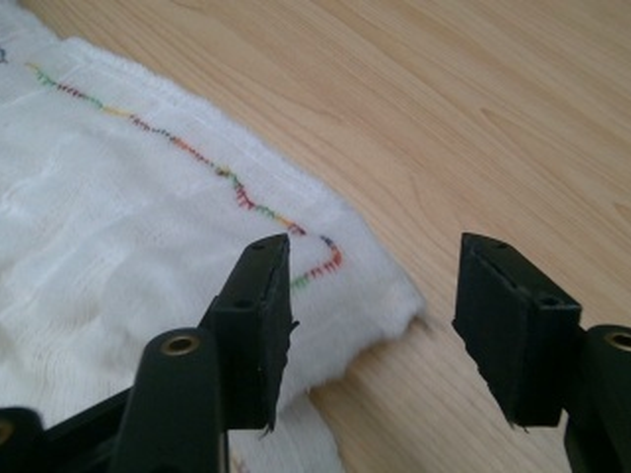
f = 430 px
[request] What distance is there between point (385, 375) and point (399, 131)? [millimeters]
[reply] 113 millimeters
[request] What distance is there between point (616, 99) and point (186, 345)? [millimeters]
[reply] 252 millimeters
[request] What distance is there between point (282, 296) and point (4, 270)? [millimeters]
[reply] 115 millimeters
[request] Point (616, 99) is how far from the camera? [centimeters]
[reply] About 21.8 centimeters.
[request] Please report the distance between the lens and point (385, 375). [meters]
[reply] 0.143 meters.
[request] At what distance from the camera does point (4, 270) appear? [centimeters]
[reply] Looks like 14.7 centimeters.
